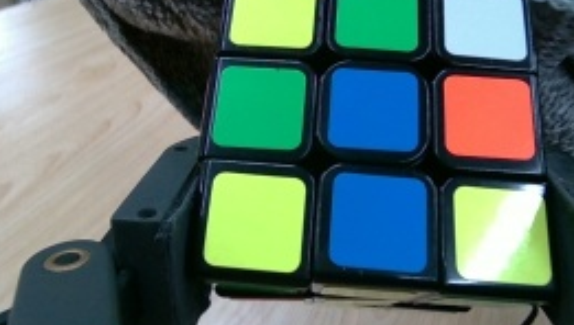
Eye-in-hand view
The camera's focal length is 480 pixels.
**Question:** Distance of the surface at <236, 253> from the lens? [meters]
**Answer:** 0.081 meters

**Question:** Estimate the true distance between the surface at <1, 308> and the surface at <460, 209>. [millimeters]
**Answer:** 216 millimeters

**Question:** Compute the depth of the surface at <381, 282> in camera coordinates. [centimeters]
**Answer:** 7.8 centimeters

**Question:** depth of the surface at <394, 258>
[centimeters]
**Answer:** 7.8 centimeters

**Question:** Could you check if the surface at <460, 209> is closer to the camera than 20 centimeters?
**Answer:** yes

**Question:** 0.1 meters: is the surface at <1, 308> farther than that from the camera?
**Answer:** yes

